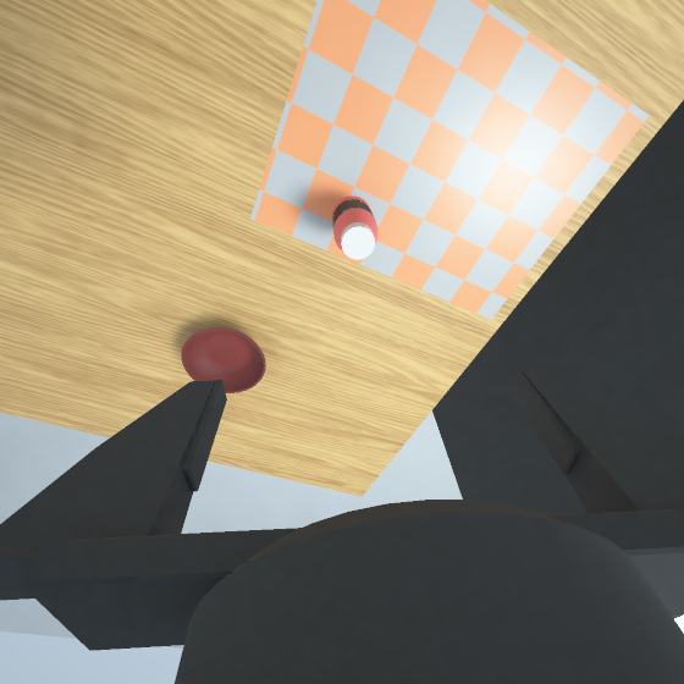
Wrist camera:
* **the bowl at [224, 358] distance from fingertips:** 0.431 meters.
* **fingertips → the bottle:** 0.249 meters.
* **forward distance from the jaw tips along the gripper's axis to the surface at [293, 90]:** 0.332 meters.
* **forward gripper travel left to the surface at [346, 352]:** 0.337 meters.
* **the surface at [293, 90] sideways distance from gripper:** Left by 0.035 meters.
